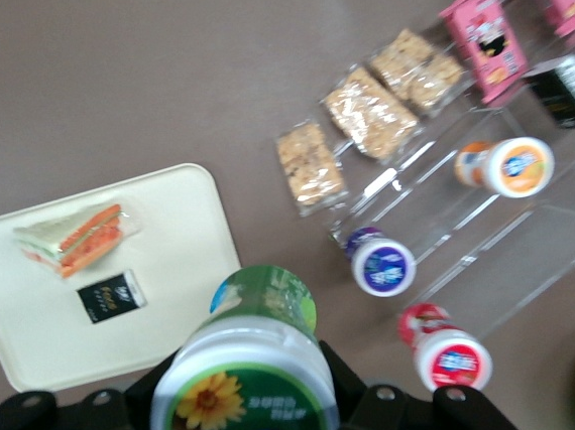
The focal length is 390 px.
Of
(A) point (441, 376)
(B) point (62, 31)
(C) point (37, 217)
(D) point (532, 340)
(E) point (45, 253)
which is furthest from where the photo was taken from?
(D) point (532, 340)

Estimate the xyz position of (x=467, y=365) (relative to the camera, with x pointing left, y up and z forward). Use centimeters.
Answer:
(-14.9, -12.4, 31.9)

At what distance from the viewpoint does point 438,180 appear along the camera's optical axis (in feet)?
1.721

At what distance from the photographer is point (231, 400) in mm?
108

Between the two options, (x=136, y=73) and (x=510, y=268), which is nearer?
(x=136, y=73)

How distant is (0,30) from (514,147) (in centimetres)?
62.4

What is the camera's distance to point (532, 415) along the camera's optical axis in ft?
1.915

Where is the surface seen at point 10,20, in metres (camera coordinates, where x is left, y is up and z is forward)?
(0.359, 0.253, 0.497)

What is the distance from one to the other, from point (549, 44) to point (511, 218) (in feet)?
0.743

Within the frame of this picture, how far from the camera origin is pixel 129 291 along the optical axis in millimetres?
523

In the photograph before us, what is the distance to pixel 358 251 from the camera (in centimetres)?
38.1

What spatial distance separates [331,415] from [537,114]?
0.554 metres

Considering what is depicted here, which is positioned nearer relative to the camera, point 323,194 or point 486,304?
point 323,194

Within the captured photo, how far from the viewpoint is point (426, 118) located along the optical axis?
0.506 m

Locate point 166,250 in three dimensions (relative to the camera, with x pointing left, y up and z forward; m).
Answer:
(0.169, -0.050, 0.542)

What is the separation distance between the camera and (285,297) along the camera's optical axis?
156mm

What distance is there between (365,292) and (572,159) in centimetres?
33.1

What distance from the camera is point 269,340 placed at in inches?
4.35

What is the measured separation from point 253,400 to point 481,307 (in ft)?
1.769

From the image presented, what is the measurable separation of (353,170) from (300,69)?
0.149 meters

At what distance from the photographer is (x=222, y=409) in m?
0.109

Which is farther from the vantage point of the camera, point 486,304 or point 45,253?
point 486,304

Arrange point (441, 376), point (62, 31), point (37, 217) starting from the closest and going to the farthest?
point (441, 376) < point (62, 31) < point (37, 217)
